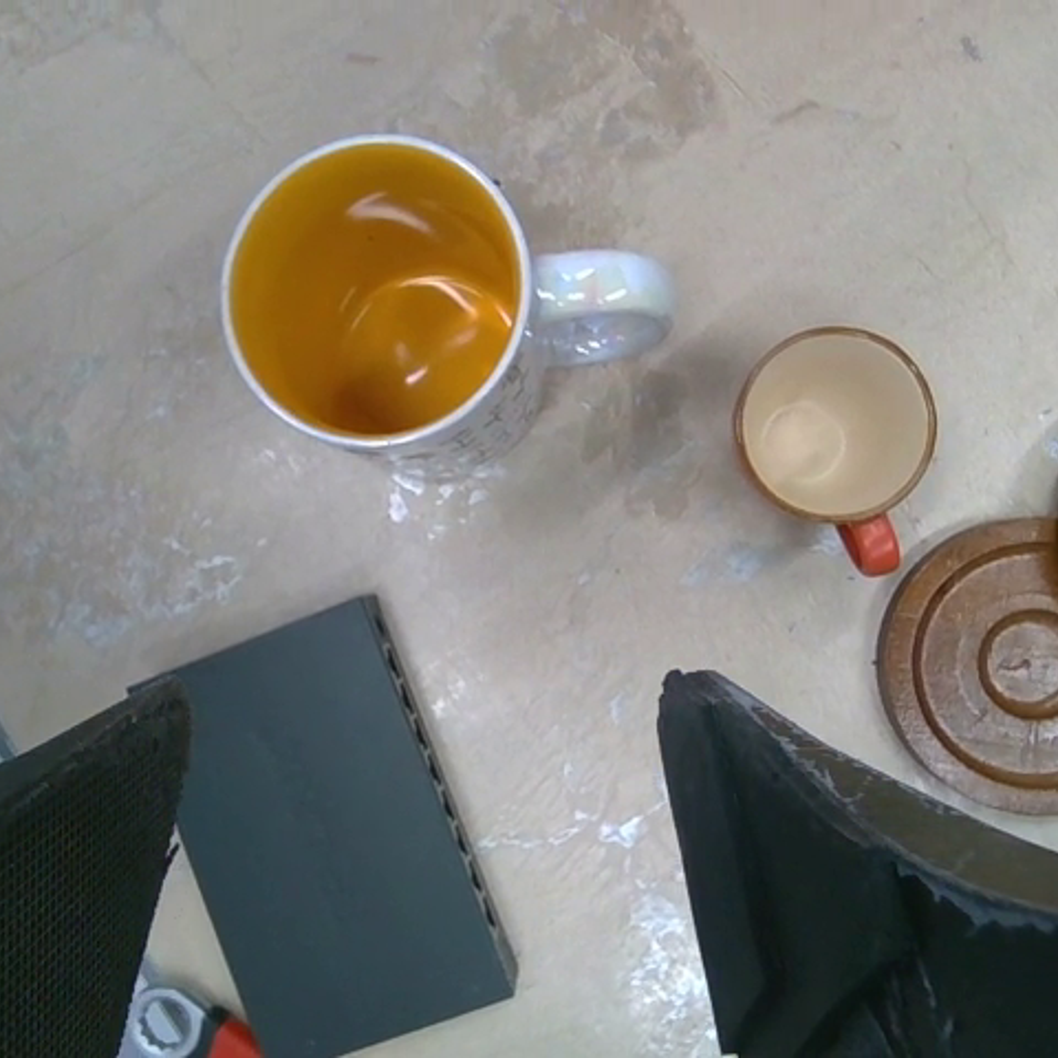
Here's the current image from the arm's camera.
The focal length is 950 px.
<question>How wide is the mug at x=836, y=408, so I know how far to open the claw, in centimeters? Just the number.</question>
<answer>6.4</answer>
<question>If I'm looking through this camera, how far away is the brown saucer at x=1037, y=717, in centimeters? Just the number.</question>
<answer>34.6</answer>
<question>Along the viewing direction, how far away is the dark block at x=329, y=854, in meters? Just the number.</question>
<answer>0.353</answer>
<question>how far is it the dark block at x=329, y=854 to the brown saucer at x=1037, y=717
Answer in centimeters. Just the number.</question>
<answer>26.6</answer>
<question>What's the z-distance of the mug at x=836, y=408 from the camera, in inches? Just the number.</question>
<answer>12.3</answer>
